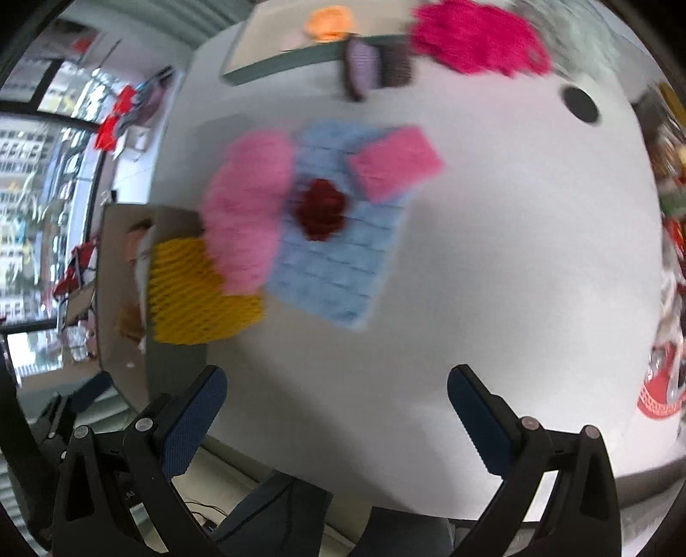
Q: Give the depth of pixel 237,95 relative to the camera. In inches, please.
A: roughly 11.2 in
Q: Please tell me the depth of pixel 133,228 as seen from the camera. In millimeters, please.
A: roughly 308 mm
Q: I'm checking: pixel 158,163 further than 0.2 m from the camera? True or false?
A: true
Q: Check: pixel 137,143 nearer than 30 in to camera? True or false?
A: false
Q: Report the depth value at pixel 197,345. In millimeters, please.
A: roughly 302 mm
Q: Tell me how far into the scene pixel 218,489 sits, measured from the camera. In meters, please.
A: roughly 0.523 m
